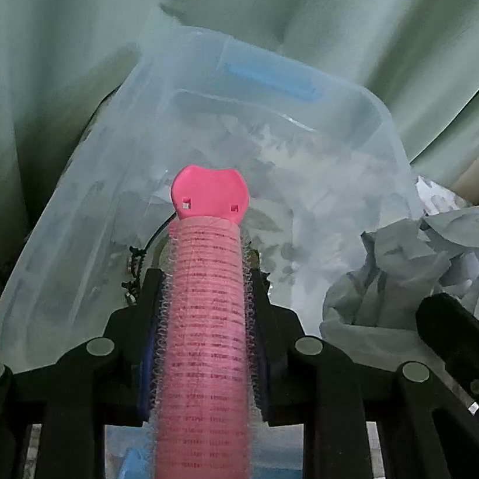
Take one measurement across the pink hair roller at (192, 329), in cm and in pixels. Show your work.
True size: about 2.2 cm
Endpoints: (162, 329), (248, 330)
Size in the image = sqrt((248 - 162)^2 + (330 - 329)^2) = 86 px
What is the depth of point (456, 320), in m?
0.086
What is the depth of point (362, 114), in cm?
29.4
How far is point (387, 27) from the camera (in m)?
0.360
